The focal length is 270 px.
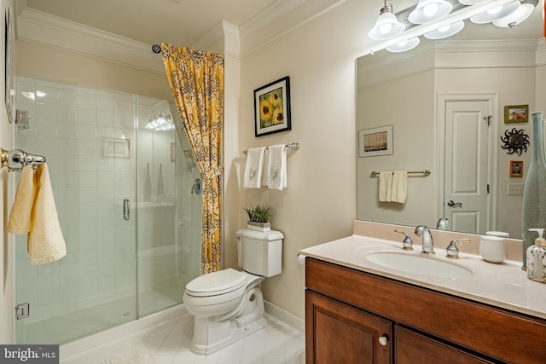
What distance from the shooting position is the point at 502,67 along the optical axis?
1223 mm

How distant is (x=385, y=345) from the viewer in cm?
103

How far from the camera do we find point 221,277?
1957 millimetres

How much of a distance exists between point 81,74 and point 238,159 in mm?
1634

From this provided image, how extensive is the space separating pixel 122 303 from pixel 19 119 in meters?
1.64

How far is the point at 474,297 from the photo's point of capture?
0.83 m

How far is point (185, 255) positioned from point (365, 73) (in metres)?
2.33

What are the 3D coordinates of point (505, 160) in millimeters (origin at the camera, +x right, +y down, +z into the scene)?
(1050, -96, 1205)

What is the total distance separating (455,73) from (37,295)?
328cm

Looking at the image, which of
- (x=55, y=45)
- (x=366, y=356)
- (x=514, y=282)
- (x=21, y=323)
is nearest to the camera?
(x=514, y=282)

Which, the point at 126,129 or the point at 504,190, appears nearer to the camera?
the point at 504,190

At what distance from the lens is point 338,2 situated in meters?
1.77

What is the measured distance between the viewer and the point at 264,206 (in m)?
2.30

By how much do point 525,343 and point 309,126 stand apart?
5.09 ft

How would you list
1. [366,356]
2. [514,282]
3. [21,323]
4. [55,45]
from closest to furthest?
1. [514,282]
2. [366,356]
3. [21,323]
4. [55,45]

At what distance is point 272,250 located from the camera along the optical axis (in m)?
2.08

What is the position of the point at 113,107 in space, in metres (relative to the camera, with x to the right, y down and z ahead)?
(-1.48, -0.69, 2.48)

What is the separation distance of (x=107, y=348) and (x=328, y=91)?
7.78ft

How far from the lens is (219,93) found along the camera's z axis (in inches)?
94.3

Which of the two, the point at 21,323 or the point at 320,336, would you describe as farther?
the point at 21,323

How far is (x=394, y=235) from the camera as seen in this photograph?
152 centimetres

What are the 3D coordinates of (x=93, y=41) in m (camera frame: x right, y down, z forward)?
(-1.67, -1.31, 2.49)

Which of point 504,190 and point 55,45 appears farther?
point 55,45
